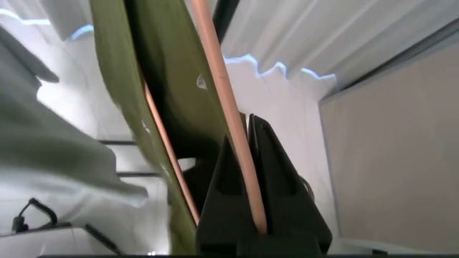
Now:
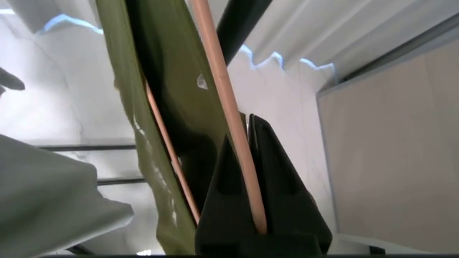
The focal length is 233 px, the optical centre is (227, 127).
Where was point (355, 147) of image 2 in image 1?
[356, 151]
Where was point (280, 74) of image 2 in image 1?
[283, 83]
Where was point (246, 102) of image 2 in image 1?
[249, 106]
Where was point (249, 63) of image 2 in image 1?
[255, 72]
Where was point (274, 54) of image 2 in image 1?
[278, 63]
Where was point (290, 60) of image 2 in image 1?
[292, 70]
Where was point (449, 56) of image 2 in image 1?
[439, 62]
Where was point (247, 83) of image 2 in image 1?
[253, 90]
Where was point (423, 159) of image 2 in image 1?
[420, 160]
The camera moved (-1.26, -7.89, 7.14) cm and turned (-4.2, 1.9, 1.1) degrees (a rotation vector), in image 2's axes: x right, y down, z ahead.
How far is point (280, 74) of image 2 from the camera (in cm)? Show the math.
Same point in image 1: (283, 83)
Lens distortion: small
Without the rotation = (283, 83) rotated by (4.2, -1.9, -1.1) degrees = (275, 64)
Parallax in y = 64 − 74 = -10 px
Pixels from centre = 64 − 127 = -63 px
Depth = (focal length × move down − pixels from centre × move ahead) / parallax = (233 × (-7.89) − (-63) × 7.14) / (-10) = (-1838.37 − (-449.82)) / (-10) = -1388.55 / (-10) = 138.9 cm
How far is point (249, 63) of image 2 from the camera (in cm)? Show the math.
Same point in image 1: (255, 72)
Lens distortion: small
Without the rotation = (255, 72) rotated by (4.2, -1.9, -1.1) degrees = (246, 53)
Parallax in y = 53 − 63 = -10 px
Pixels from centre = 53 − 127 = -74 px
Depth = (focal length × move down − pixels from centre × move ahead) / parallax = (233 × (-7.89) − (-74) × 7.14) / (-10) = (-1838.37 − (-528.36)) / (-10) = -1310.01 / (-10) = 131.0 cm
